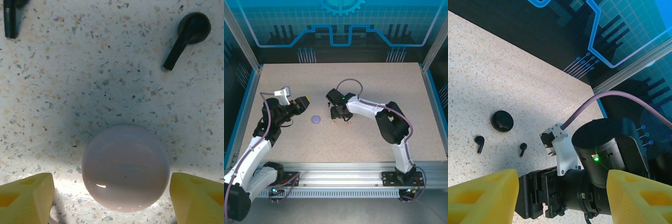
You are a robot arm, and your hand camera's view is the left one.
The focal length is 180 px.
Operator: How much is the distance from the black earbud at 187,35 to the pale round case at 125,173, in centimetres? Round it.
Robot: 8 centimetres
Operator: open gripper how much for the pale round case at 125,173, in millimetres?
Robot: 48 millimetres
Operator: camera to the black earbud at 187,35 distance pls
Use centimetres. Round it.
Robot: 10 centimetres
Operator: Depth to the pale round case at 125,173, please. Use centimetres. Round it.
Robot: 10 centimetres
